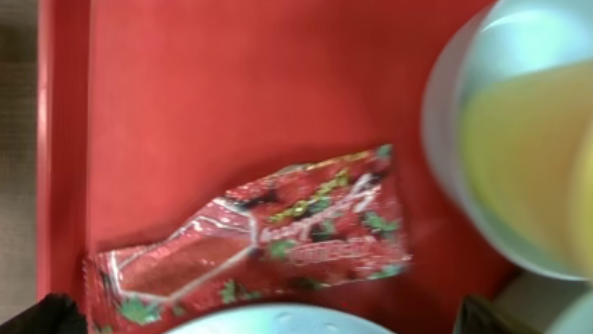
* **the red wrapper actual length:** 14.1cm
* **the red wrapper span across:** 5.1cm
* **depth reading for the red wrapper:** 20.3cm
